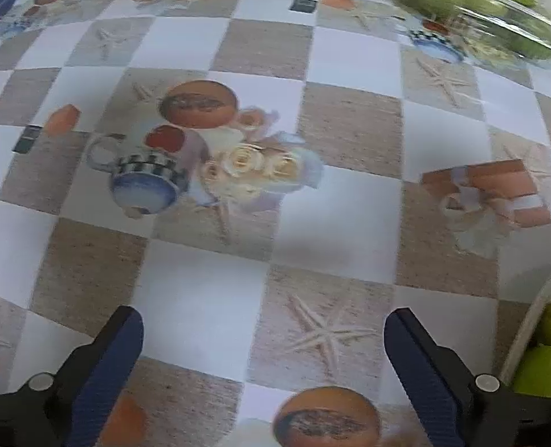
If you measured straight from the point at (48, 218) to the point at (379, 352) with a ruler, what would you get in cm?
20.9

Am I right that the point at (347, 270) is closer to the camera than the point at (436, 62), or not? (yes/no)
yes

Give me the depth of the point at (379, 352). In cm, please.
16.4

